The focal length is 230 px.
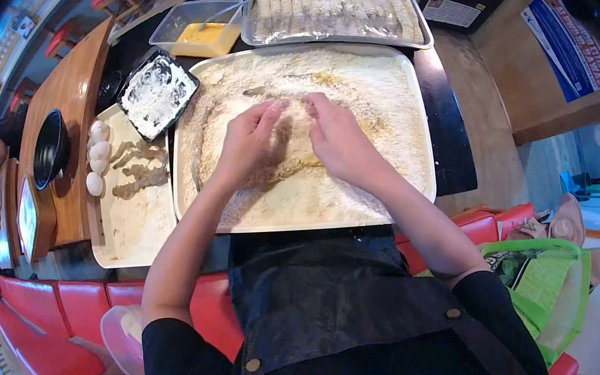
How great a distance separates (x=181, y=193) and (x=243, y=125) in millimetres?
169

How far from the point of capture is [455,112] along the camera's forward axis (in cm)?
33.9

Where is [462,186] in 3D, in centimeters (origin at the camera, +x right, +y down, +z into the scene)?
(28.1, -0.7, 32.8)

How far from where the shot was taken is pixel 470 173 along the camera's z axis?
32.9cm

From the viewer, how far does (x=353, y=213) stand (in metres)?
0.32

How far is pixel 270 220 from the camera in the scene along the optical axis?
0.33 m

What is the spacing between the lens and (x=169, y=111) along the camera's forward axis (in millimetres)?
343

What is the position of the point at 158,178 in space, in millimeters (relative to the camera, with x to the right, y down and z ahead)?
(-245, -20, 345)

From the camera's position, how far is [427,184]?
0.32m

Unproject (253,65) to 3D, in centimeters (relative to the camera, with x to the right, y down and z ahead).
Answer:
(-7.8, -21.0, 35.0)

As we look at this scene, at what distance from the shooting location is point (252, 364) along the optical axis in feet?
0.56

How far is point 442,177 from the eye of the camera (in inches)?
12.88

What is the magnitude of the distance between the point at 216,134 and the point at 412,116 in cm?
32.2

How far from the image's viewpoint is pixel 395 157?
12.77 inches

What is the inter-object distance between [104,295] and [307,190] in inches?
35.14
